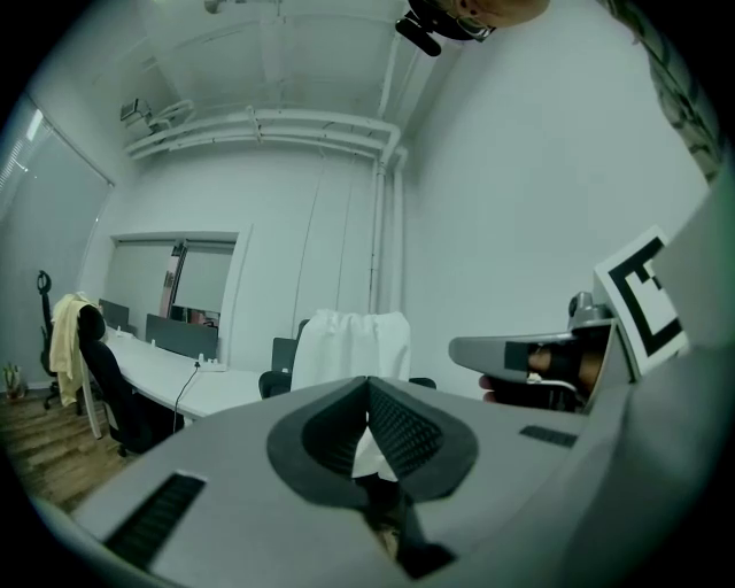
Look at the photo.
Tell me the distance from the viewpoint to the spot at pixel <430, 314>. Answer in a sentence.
Its depth is about 1.28 meters.
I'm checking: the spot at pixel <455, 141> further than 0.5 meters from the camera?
yes
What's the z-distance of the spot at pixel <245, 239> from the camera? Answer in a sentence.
The depth is 1.15 meters.
